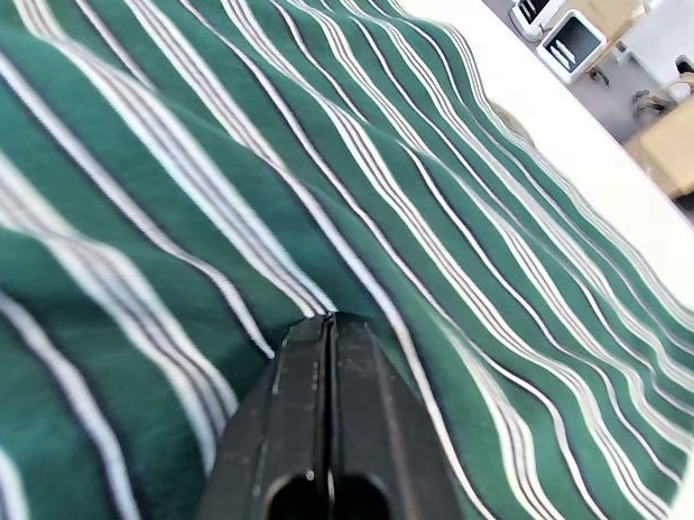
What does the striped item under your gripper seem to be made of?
Soft woven or knitted fabric
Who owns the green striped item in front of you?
I can't tell who owns it from a photo.
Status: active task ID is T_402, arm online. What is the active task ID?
T_402
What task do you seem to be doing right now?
I seem to be grasping or handling a striped cloth on a white surface, perhaps to fold or move it.
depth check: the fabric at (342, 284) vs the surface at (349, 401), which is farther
Of the fabric at (342, 284) and the surface at (349, 401), the more remote from the camera is the fabric at (342, 284).
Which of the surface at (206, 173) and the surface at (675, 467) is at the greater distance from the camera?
Between the surface at (206, 173) and the surface at (675, 467), the object deeper in the scene is the surface at (675, 467).
